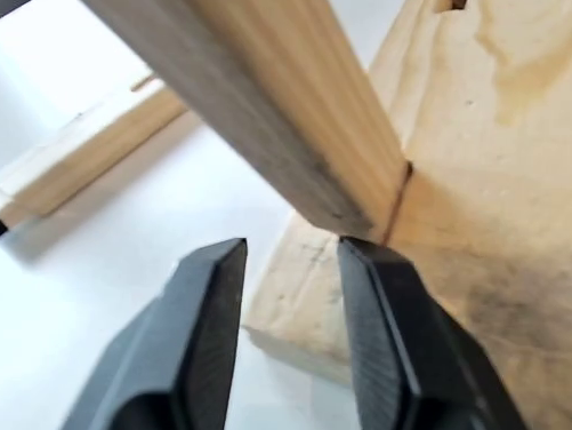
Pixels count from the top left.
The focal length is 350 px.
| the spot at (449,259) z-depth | 98 millimetres |
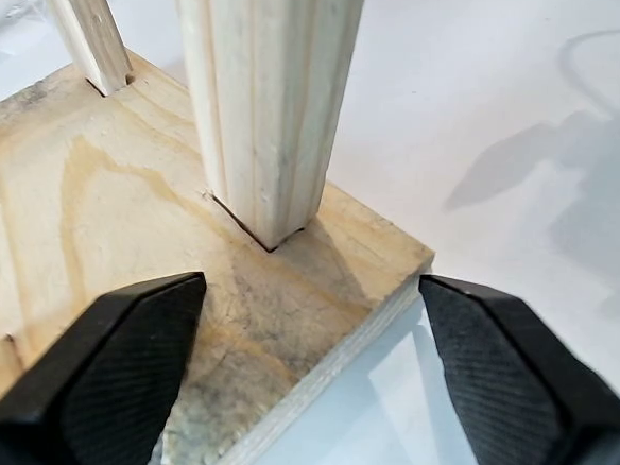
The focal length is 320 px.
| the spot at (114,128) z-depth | 151 millimetres |
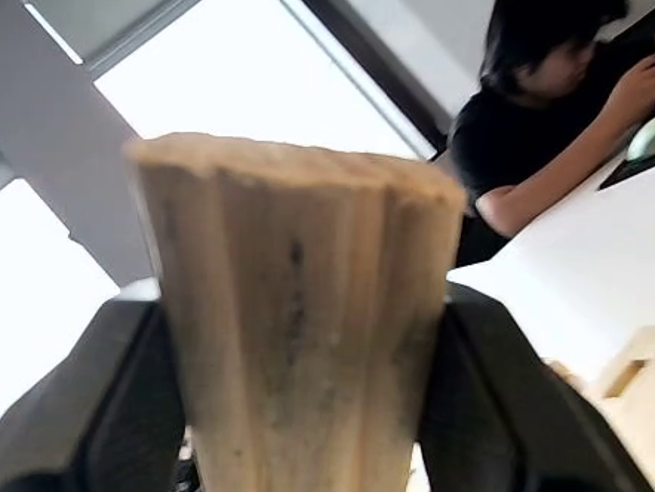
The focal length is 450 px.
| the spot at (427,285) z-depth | 71 millimetres |
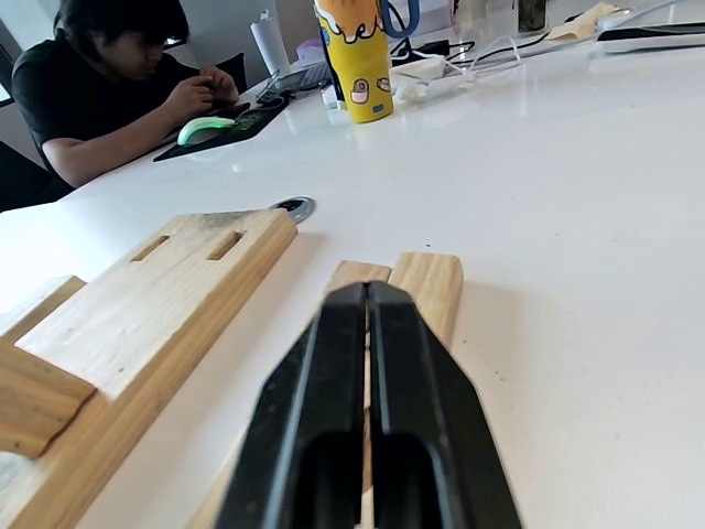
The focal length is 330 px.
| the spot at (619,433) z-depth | 116 millimetres |
